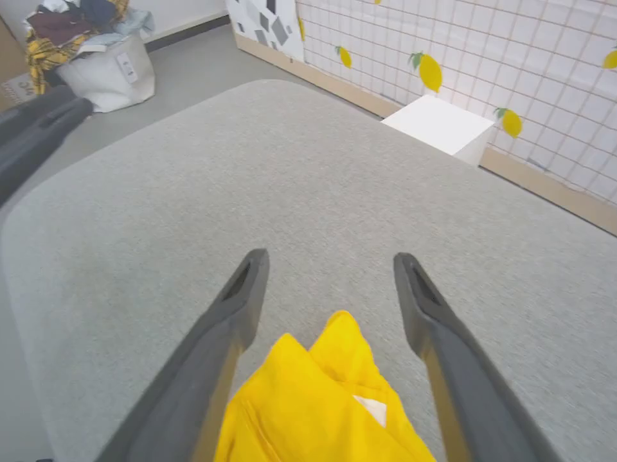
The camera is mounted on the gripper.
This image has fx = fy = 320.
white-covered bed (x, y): not visible
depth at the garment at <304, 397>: 19.8 cm
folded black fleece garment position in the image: no folded black fleece garment visible
